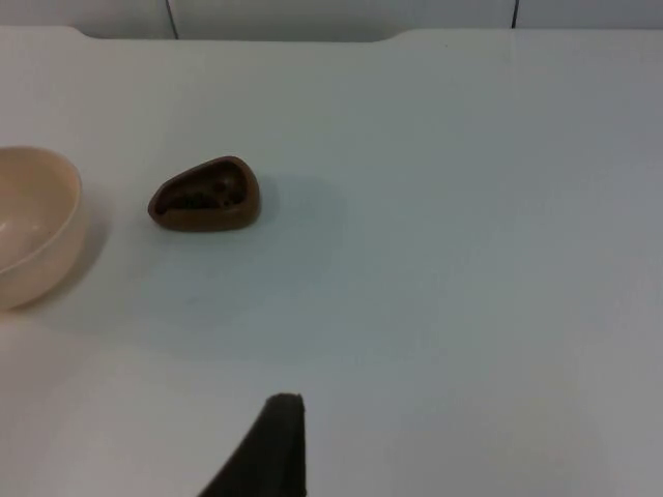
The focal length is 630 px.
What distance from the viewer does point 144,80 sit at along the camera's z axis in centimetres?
69.2

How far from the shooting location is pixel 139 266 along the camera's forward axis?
0.52 metres

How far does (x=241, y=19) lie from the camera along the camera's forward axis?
74.3 centimetres

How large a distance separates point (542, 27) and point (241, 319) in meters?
0.49

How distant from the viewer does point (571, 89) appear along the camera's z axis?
2.073 feet

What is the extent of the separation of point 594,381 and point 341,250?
0.689ft

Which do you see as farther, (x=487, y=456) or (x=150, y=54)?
(x=150, y=54)

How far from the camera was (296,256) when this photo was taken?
0.51m

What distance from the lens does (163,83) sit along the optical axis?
687 millimetres

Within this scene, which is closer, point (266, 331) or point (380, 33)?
point (266, 331)

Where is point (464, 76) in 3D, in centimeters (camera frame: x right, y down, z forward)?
(13.9, -19.8, 65.9)

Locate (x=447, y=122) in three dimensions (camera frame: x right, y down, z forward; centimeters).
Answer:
(11.3, -13.9, 61.2)

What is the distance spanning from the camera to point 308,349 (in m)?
0.46

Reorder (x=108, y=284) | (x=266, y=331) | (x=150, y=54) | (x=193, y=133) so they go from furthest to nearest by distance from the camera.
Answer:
(x=150, y=54)
(x=193, y=133)
(x=108, y=284)
(x=266, y=331)

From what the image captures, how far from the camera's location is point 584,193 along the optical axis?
1.766 ft

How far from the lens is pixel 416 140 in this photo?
0.60 m

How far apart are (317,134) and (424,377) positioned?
0.28 meters

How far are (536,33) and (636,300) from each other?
0.37 m

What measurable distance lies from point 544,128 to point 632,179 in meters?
0.09

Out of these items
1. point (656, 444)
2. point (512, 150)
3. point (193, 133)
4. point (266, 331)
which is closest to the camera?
point (656, 444)

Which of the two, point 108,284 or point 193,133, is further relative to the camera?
point 193,133

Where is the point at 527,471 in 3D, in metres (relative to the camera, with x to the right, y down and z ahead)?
(0.120, 0.125, 0.388)

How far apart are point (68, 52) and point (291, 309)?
1.547 feet
